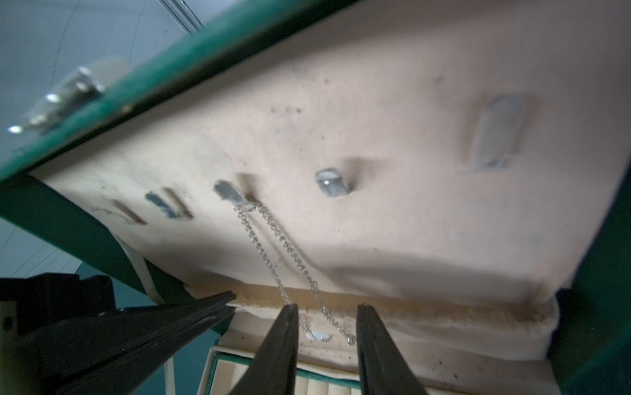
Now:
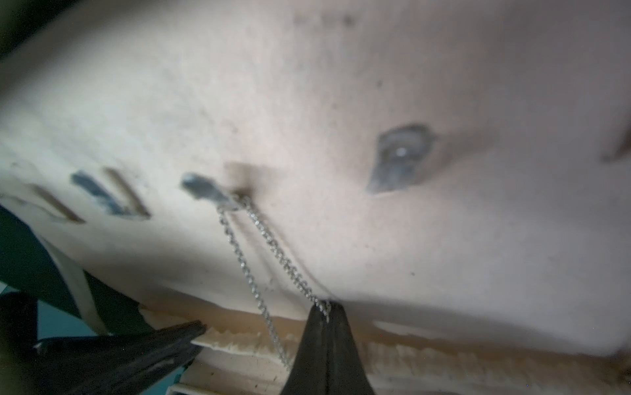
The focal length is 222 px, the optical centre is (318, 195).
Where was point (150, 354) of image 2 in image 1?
[201, 312]
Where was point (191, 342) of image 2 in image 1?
[226, 304]
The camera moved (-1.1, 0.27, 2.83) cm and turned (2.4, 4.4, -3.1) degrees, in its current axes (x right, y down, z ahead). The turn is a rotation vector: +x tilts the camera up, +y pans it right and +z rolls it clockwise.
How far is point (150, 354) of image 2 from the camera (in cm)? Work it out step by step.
In image 1: (201, 312)
Lens distortion: small, but non-square pixels can throw off triangulation
Estimated depth ≈ 9.1 cm
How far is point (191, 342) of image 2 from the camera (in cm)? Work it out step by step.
In image 1: (226, 304)
Lens distortion: small, but non-square pixels can throw off triangulation
Estimated depth ≈ 11.1 cm
